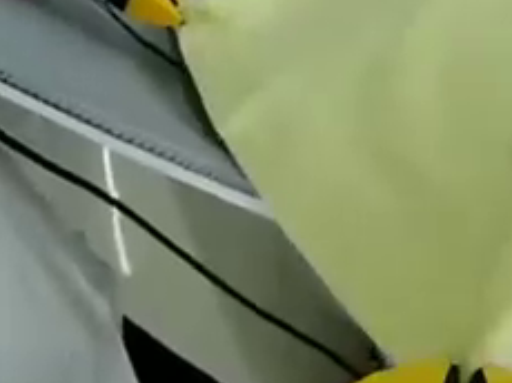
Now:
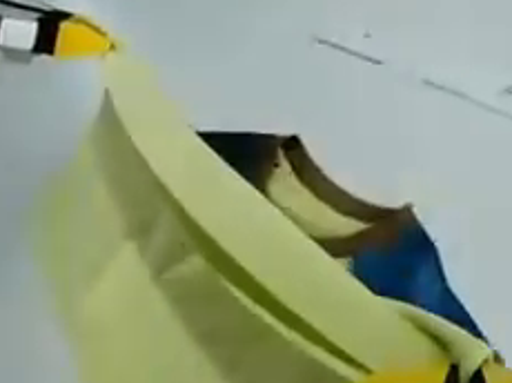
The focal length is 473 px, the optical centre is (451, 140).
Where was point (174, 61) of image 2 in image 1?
out of view
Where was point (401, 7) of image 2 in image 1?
out of view
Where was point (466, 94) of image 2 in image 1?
out of view
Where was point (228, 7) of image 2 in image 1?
out of view
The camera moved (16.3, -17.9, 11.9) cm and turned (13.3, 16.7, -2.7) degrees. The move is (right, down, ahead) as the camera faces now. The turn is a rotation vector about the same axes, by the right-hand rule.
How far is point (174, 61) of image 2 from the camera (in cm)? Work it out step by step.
Same point in image 1: out of view, so can't triangulate
Depth ≈ 50.5 cm
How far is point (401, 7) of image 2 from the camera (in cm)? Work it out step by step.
Same point in image 1: out of view, so can't triangulate
Depth ≈ 62.2 cm
